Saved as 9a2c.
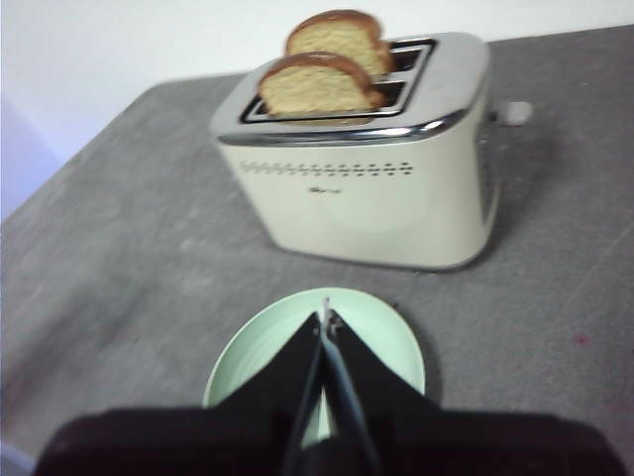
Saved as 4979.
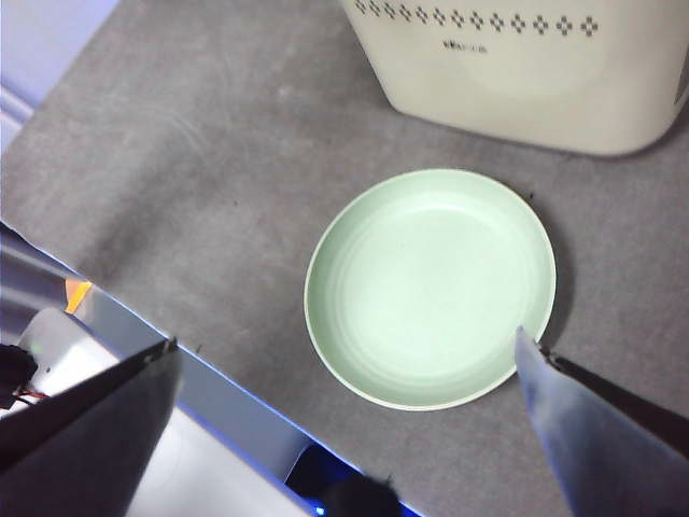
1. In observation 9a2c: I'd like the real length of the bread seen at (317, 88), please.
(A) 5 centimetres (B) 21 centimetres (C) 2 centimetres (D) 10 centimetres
D
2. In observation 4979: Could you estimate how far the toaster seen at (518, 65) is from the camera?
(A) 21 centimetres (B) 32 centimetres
B
